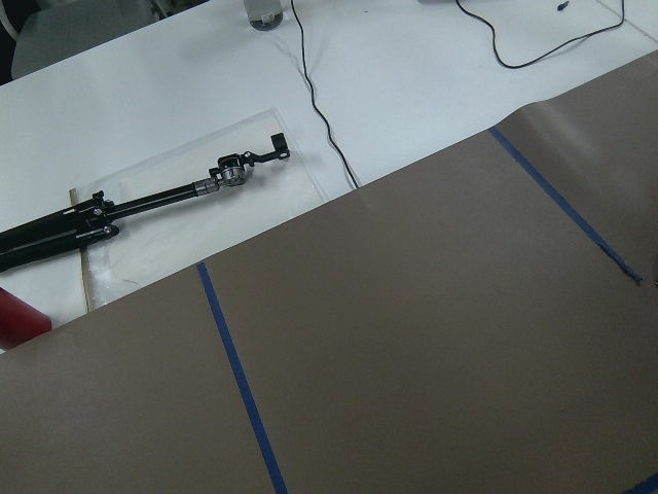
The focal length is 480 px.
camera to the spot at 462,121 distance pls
76.3 cm
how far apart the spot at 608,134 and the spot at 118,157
74.1 cm
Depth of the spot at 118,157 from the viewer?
82.1 cm
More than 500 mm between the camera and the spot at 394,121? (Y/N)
Y
